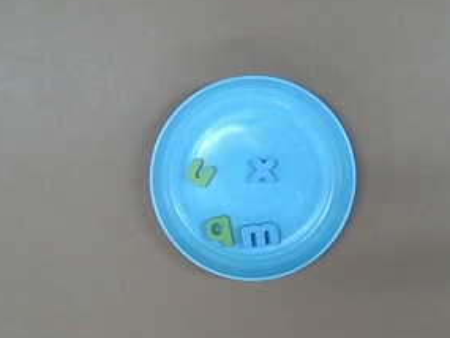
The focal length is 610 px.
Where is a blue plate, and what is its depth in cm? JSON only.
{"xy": [326, 127], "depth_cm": 59.8}
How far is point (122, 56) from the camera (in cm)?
59.8
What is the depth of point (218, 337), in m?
0.644
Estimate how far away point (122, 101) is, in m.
0.605
